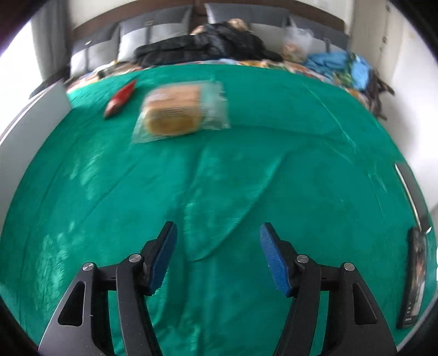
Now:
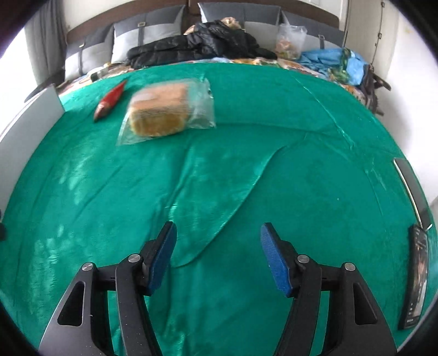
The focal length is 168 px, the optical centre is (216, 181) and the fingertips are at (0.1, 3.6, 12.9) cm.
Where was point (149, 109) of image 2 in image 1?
[165, 109]
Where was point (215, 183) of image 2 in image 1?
[229, 182]
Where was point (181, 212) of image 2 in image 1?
[197, 209]
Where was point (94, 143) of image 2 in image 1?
[105, 140]
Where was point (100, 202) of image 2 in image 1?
[115, 198]
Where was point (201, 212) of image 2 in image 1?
[216, 209]
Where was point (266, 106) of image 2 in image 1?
[275, 110]
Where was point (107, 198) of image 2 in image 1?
[121, 194]
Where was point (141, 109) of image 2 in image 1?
[157, 109]
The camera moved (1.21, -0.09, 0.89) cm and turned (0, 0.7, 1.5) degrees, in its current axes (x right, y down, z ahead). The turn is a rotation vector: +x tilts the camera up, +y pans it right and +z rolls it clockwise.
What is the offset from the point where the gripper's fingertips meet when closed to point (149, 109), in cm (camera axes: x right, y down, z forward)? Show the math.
In image 1: (165, 109)
Lens distortion: too large to triangulate
Depth by eye: about 18.0 cm
Right of the camera: about -8.1 cm
Down from the camera: about -8.7 cm
Offset = (right, down, depth) - fingertips = (-8.1, -8.7, 18.0) - (0.1, 3.6, 12.9) = (-8.2, -12.3, 5.1) cm
Between the fingers? no
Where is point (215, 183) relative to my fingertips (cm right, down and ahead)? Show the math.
In image 1: (229, 182)
Lens distortion: small
With the camera's turn undone = (229, 182) rotated by (0, -0.7, -1.5) degrees = (227, 182)
Parallax in x = 227 - 215 = 12 px
Pixels from centre = 227 - 216 = 11 px
Depth = (focal length * move right - pixels from centre * move ahead) / parallax = (168 * 1.21 - 11 * 0.89) / 12 = (203.28 - 9.79) / 12 = 193.49 / 12 = 16.1 cm
Right of the camera = (x - centre x) * depth / focal length = (215 - 216) * 16.1 / 168 = -0.1 cm
Down from the camera = (y - centre y) * depth / focal length = (183 - 181) * 16.1 / 168 = 0.2 cm
Offset = (right, down, depth) - fingertips = (-0.1, 0.2, 16.1) - (0.1, 3.6, 12.9) = (-0.2, -3.4, 3.2) cm
Between the fingers? no
